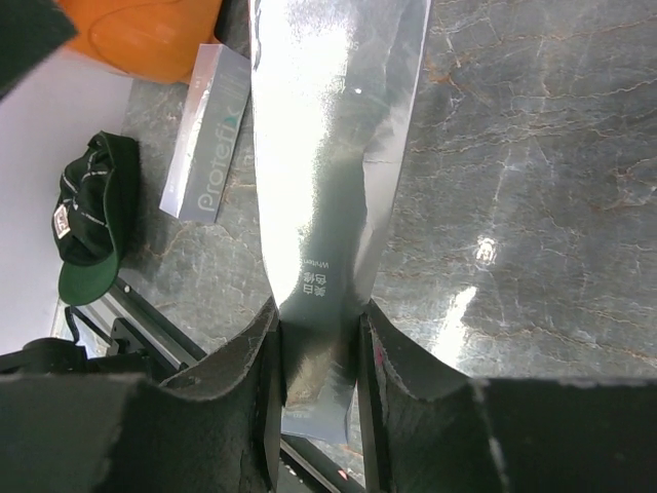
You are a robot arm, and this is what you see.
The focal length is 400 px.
The image puts point (365, 422) at a depth of 9.8 cm.
The image puts point (575, 192) at a depth of 22.4 cm.
The image puts point (339, 207) at a depth of 10.0 cm.
The image puts point (87, 221) at a depth of 53.6 cm.
